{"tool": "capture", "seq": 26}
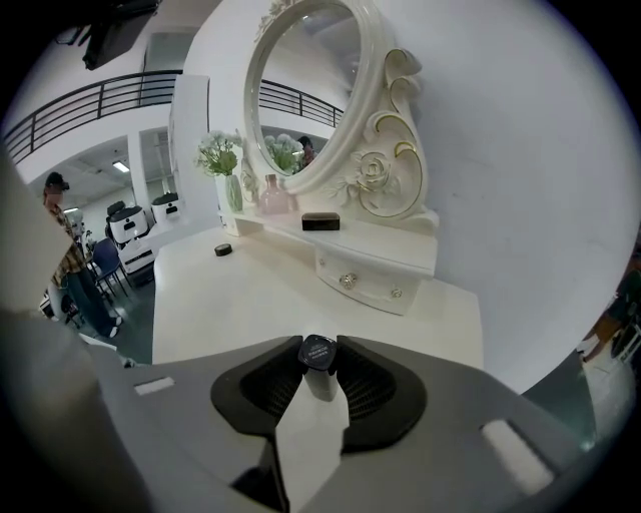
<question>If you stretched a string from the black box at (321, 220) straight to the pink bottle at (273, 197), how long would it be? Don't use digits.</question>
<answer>twenty-one centimetres</answer>
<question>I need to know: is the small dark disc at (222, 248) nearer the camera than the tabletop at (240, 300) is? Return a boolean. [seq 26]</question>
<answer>false</answer>
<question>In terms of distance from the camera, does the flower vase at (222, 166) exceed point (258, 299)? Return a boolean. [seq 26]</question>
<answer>true</answer>
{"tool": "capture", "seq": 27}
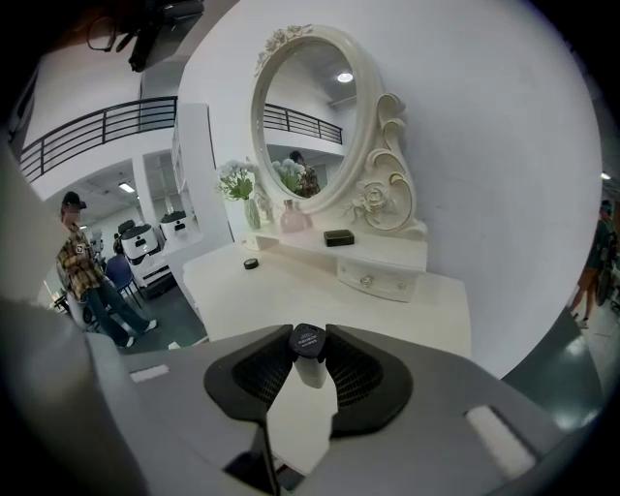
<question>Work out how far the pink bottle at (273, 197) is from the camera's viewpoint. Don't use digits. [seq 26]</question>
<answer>thirty-eight centimetres</answer>
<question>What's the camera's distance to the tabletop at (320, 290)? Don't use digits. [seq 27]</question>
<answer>thirty-four centimetres</answer>
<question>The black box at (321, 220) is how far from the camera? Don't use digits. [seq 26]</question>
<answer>twenty-five centimetres</answer>
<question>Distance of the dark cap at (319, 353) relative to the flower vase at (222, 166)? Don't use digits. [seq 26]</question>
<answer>fifty-nine centimetres</answer>
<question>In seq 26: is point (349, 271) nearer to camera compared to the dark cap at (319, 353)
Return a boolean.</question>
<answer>false</answer>
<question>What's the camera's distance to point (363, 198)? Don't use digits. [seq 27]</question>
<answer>thirty-four centimetres</answer>
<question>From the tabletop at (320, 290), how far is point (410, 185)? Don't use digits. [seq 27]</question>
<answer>thirty-one centimetres</answer>
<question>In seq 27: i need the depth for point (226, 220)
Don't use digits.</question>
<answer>one hundred nineteen centimetres</answer>
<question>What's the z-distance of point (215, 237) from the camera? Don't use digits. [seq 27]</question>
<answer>one hundred fourteen centimetres</answer>
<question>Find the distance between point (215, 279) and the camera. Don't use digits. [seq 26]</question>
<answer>twenty-nine centimetres</answer>
